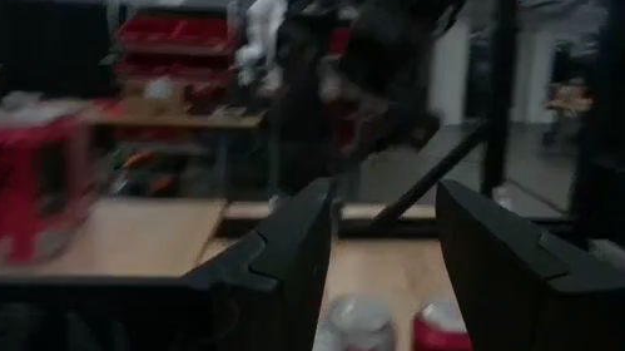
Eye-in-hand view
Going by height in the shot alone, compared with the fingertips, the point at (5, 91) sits higher.
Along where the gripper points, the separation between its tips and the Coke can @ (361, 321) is 16.5 centimetres.
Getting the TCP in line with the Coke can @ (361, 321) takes 0.2 centimetres to the left and 21.0 centimetres down.
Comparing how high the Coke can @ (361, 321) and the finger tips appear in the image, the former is lower.
